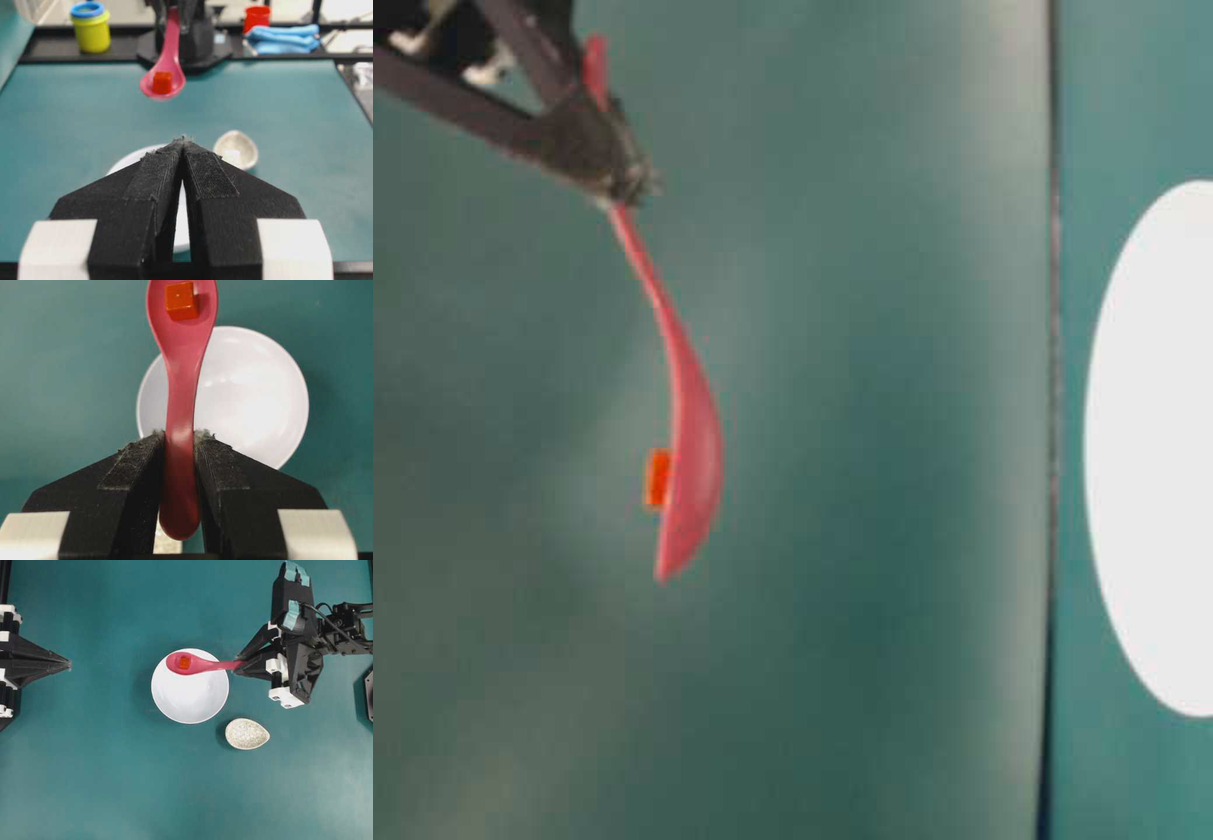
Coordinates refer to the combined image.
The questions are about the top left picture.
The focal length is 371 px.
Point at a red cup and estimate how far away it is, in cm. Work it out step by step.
Pixel: (257, 17)
Endpoints: (245, 19), (269, 19)
Size in the image = 269 − 245 = 24 px
Real size ≈ 5.7 cm
Depth = focal length × real size ÷ size in the image = 371 × 5.7 ÷ 24 = 88.1 cm
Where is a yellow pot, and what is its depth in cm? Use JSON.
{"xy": [91, 26], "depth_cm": 78.8}
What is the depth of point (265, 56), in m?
0.792
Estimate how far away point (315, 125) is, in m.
0.616
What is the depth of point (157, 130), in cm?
60.3
